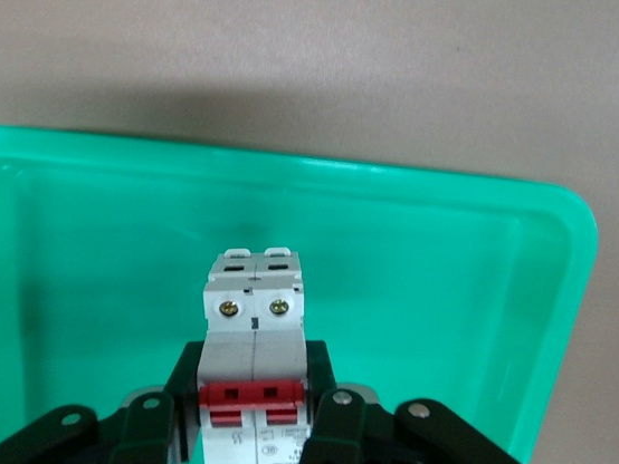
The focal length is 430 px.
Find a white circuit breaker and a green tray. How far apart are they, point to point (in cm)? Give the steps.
White circuit breaker: pixel (255, 431), depth ≈ 13.7 cm
Green tray: pixel (76, 241), depth ≈ 23.6 cm
Offset in the image plane ≈ 11.7 cm
Depth offset = 23.6 - 13.7 = 9.9 cm
Total distance = √(offset in the image plane² + depth offset²) = √(11.7² + 9.9²) = 15.3 cm
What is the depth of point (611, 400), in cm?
28.6
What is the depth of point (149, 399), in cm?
11.6
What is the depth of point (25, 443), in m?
0.098
